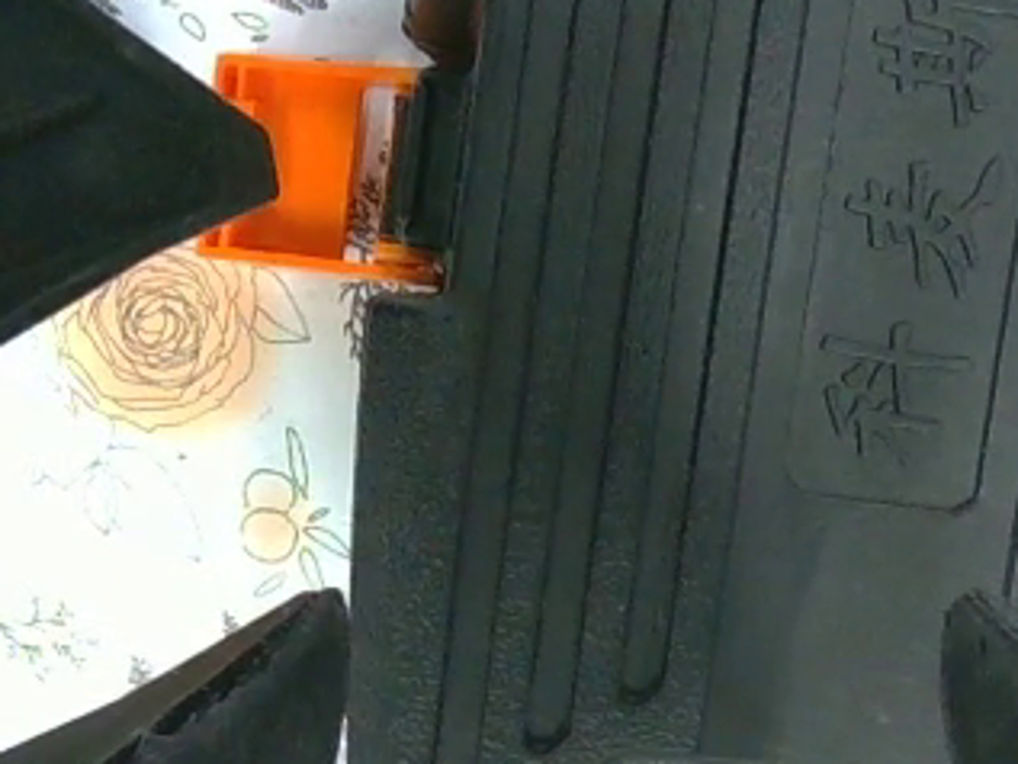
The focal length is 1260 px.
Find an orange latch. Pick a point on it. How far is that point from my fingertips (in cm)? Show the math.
Where the fingertips would meet: at (641, 624), depth ~ 14.9 cm
Orange latch: at (303, 101), depth ~ 22.0 cm
Ahead = object depth - fingertip depth = 22.0 - 14.9 = 7.1 cm
Right of the fingertips ~ -6.0 cm
Down from the fingertips ~ -8.3 cm
Straight-line distance = sqrt(ahead**2 + right**2 + down**2) = sqrt(7.1**2 + (-6.0)**2 + (-8.3)**2) = 12.5 cm
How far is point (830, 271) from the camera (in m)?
0.173
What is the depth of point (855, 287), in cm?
17.3
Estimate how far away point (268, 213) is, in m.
0.222
